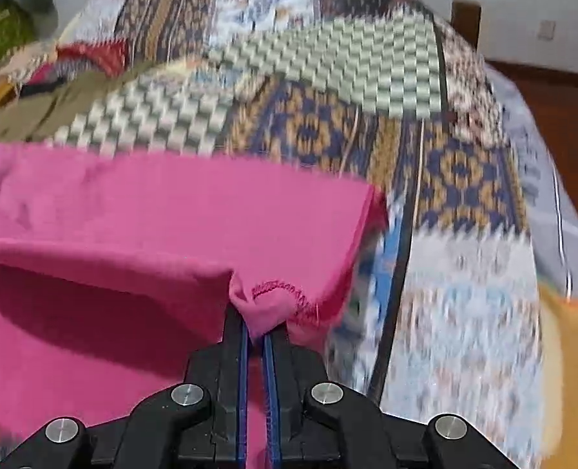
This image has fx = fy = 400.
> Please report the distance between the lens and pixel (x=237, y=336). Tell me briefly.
Its depth is about 10.4cm.
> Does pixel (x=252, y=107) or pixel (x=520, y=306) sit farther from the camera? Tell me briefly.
Pixel (x=252, y=107) is the more distant one.
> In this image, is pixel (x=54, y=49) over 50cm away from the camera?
Yes
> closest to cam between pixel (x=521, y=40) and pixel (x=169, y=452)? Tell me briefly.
Pixel (x=169, y=452) is closest.
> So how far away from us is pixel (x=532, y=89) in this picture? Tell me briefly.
Maybe 140.0cm.
